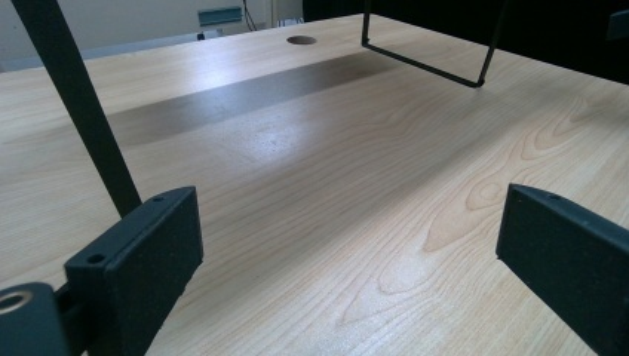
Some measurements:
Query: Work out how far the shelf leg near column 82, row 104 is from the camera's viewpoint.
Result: 10.6 cm
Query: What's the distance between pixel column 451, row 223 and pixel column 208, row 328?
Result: 12.2 cm
